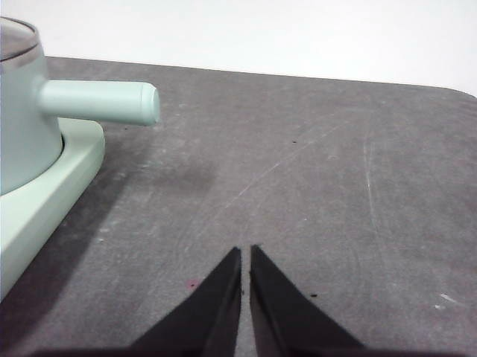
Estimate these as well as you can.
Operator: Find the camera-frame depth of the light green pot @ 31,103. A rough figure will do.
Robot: 232 mm.
